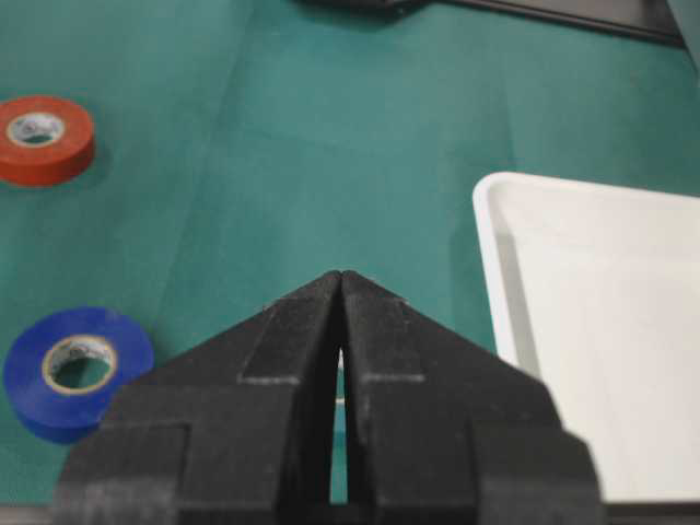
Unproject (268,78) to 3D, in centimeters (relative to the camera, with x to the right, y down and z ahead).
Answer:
(-6.4, -15.9, 58.0)

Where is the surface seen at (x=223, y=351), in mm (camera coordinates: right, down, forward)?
(-18, 11, 102)

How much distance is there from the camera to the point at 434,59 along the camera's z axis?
64.3 cm

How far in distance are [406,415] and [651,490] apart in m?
0.36

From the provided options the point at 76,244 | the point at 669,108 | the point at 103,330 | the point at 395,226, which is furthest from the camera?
the point at 669,108

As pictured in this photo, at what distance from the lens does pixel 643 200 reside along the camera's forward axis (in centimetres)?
49.6

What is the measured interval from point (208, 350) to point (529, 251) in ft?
1.40

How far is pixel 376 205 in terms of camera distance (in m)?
0.50

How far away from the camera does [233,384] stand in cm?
9.0

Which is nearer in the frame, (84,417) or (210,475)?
(210,475)

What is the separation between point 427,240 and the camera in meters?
0.49

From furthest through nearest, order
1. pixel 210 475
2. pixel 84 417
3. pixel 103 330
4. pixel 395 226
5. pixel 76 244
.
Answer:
1. pixel 395 226
2. pixel 76 244
3. pixel 103 330
4. pixel 84 417
5. pixel 210 475

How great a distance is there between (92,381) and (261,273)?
0.12 m

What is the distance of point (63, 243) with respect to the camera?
433 millimetres

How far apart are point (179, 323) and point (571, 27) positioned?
53.8cm

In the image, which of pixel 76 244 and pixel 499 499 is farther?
pixel 76 244

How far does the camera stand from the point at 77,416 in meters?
0.35

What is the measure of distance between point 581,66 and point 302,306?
25.15 inches

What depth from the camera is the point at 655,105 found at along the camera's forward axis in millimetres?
661

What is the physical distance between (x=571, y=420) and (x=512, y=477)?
36.0cm

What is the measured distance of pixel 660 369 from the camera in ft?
1.47

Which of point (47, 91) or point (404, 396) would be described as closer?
point (404, 396)

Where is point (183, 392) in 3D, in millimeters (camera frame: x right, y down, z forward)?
(-20, 15, 87)
